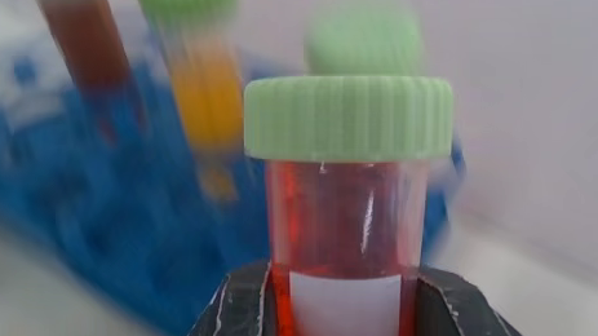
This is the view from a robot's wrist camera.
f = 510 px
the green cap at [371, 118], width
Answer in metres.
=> 0.012
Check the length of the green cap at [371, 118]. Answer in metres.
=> 0.032
